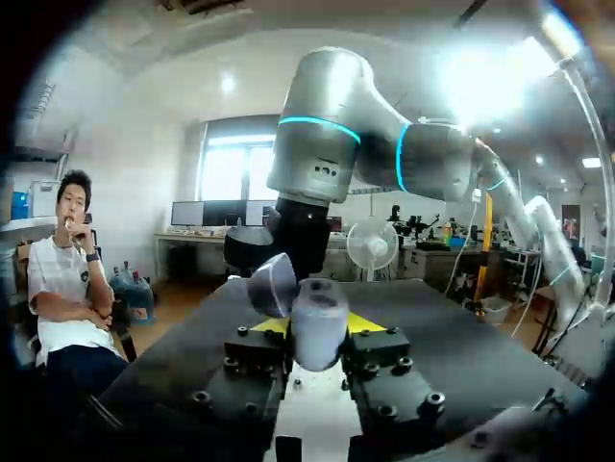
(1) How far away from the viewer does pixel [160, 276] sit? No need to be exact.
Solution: 2.2 m
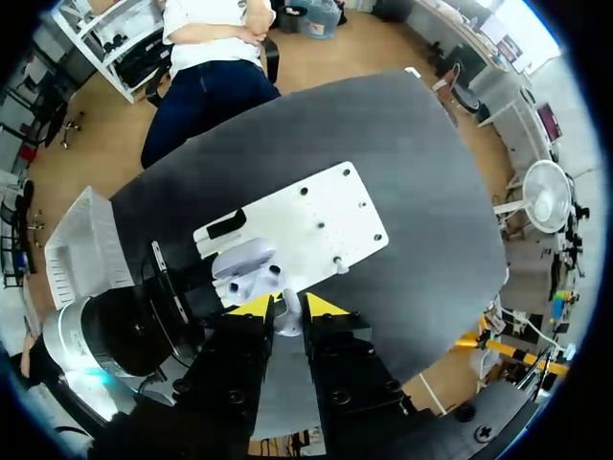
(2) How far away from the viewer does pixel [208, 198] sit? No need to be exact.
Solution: 0.3 m
